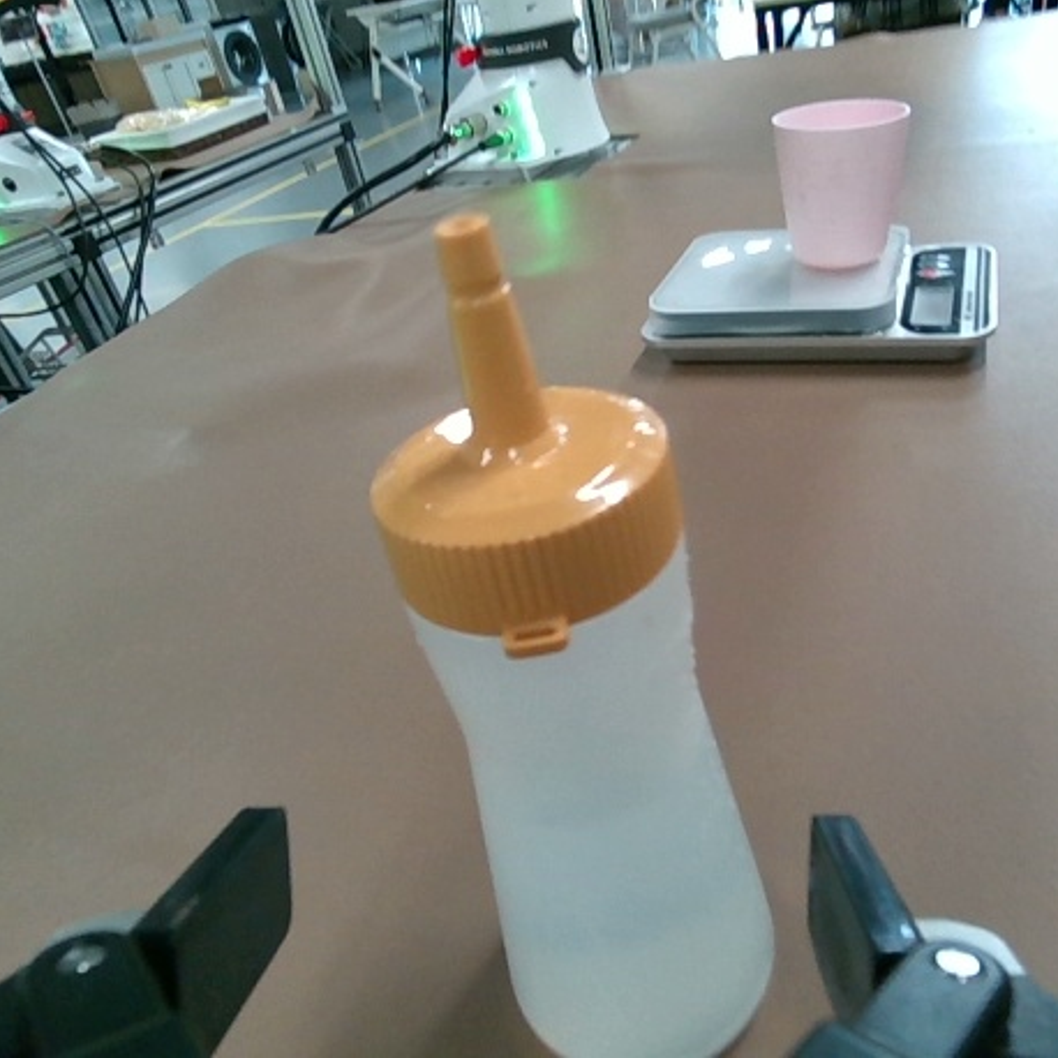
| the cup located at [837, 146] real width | 0.067 m |
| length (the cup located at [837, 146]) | 0.101 m |
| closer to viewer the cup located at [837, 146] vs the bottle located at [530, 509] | the bottle |
